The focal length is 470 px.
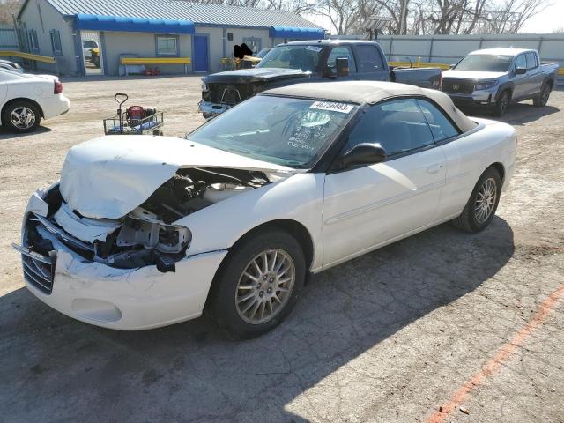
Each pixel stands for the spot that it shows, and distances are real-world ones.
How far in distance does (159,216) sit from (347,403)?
1.63 meters

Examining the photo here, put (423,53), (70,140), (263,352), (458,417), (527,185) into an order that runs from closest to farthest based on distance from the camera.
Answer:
(458,417) → (263,352) → (527,185) → (70,140) → (423,53)

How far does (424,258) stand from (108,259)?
9.50 ft

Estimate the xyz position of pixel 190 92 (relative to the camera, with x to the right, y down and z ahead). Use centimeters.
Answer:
(-363, -475, 1886)

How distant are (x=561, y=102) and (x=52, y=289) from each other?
18032mm

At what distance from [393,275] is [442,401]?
1.53 m

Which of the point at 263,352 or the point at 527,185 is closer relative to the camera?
the point at 263,352

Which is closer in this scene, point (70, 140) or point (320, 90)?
point (320, 90)

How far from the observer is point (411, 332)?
332 cm

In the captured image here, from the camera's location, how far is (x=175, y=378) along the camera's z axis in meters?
2.83

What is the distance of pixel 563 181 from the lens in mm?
7027

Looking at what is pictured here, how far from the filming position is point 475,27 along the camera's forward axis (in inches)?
2002

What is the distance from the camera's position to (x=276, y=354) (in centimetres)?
306

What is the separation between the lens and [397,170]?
150 inches

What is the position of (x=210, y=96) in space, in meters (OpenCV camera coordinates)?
(-1.43, -2.29, 9.42)

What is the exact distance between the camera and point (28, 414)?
2521 millimetres

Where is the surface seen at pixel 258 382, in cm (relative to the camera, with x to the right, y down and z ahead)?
(-14, 101, 280)

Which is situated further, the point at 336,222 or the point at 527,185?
the point at 527,185

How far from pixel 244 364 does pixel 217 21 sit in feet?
102

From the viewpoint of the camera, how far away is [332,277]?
161 inches

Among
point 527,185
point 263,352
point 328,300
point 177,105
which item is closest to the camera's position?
point 263,352

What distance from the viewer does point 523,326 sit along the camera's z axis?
134 inches

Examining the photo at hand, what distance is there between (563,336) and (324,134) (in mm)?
2208
